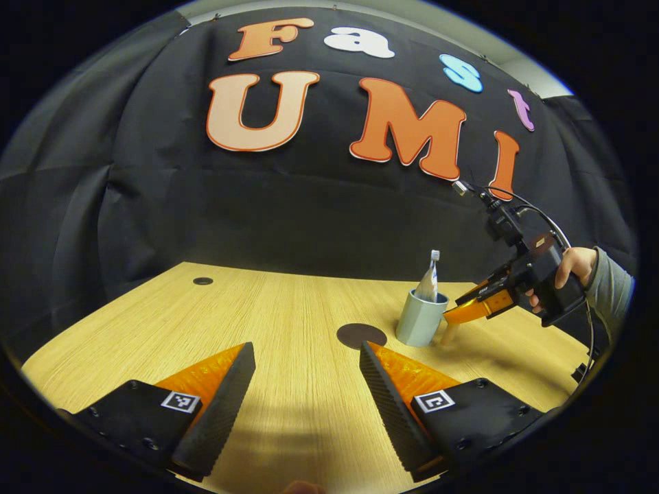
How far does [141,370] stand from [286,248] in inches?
20.46

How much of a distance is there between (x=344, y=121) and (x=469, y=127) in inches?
18.07

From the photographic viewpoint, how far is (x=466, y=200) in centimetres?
65.1

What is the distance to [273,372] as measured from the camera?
25.4 cm

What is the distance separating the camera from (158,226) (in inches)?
20.91

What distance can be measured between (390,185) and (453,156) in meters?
0.263

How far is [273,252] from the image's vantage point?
25.00 inches

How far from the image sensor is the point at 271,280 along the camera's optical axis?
577mm

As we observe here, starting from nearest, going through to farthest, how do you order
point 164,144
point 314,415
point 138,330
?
1. point 314,415
2. point 138,330
3. point 164,144

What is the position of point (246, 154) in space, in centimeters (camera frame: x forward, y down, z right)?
(50.6, -28.1, -21.4)

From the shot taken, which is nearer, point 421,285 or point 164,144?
point 421,285

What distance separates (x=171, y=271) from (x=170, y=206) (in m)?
0.220

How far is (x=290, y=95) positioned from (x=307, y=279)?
59.6 cm

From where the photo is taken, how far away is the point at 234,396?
7.9cm

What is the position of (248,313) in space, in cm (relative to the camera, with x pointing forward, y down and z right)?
(40.0, 15.1, -16.1)

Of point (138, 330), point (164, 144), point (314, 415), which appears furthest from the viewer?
point (164, 144)

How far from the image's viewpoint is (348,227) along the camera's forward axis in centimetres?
63.5

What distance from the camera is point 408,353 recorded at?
0.335 m

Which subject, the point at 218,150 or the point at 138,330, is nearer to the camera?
the point at 138,330

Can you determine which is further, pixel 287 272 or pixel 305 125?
pixel 287 272

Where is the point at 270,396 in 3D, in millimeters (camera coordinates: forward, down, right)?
(206, 210, -67)

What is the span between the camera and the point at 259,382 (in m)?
0.228

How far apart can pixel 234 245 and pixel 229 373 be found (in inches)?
22.58
